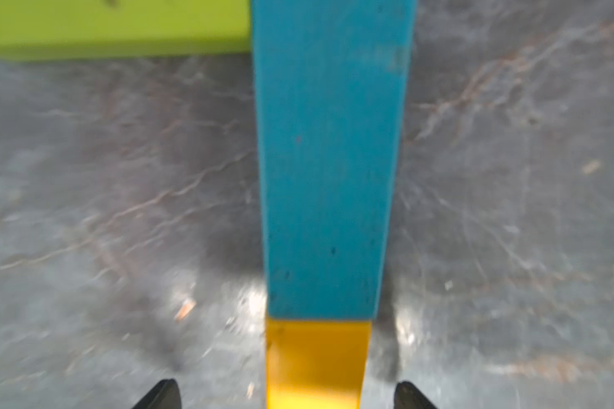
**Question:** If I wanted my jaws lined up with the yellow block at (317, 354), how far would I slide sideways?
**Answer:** 0.9 cm right

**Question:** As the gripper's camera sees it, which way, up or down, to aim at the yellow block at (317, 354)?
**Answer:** up

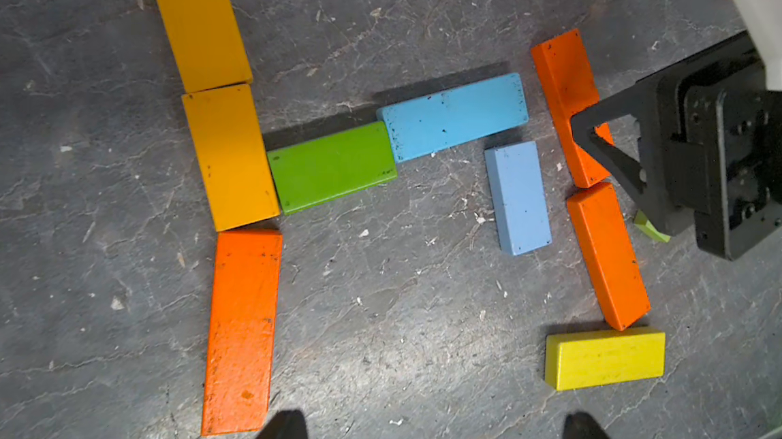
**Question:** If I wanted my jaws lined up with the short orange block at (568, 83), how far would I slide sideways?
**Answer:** 8.5 cm right

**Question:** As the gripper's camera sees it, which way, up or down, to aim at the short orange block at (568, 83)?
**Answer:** up

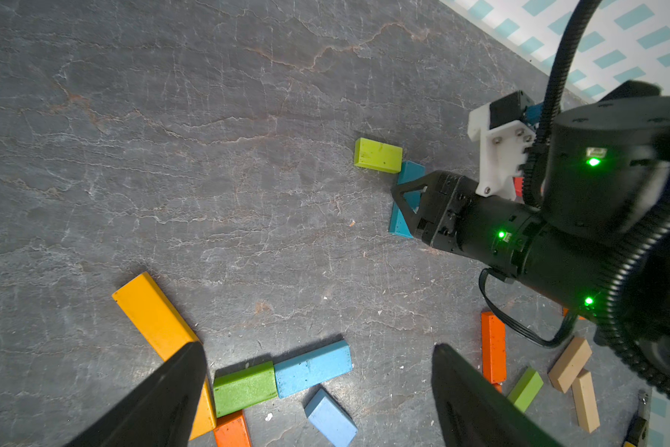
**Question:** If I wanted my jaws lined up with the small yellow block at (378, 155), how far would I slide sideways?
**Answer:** 7.7 cm right

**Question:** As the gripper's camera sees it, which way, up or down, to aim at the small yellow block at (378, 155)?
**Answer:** up

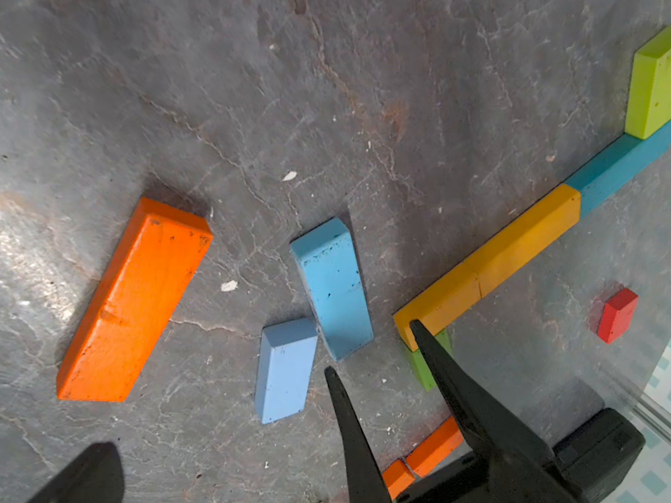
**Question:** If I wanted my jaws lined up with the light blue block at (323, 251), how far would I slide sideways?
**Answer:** 1.1 cm right

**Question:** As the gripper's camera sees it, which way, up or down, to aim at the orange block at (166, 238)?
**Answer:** up

